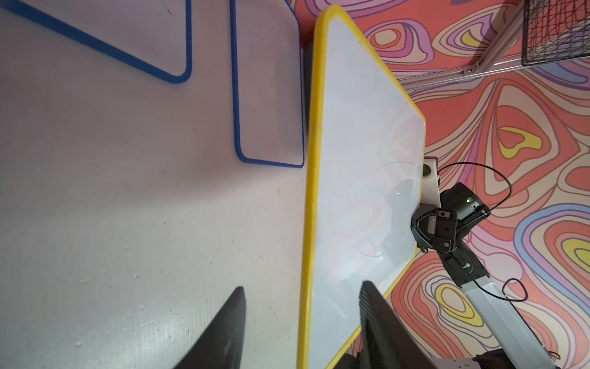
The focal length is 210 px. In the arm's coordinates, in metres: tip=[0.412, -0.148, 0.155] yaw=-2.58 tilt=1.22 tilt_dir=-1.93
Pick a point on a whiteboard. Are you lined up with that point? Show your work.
Whiteboard: pixel (140, 31)
Going straight down, the gripper lands at: (127, 267)
Error right in the picture ≈ -0.009 m (measured parallel to the ground, though from here the point appears right of the landing spot)
Error up in the picture ≈ 0.171 m
Picture right, in the arm's axes = (cos(yaw), sin(yaw)) = (cos(-2.58), sin(-2.58)) = (-0.846, -0.533)
Picture up, in the arm's axes = (-sin(yaw), cos(yaw)) = (0.533, -0.846)
Move = error right × picture right + error up × picture up = -0.009 × (-0.846, -0.533) + 0.171 × (0.533, -0.846) = (0.099, -0.140) m
New position = tip + move = (0.412, -0.148) + (0.099, -0.140) = (0.511, -0.288) m
Length of the move = √(0.099² + (-0.140)²) = 0.171 m
Lined up (within 0.02 m)? 0.171 ≥ 0.02, so no
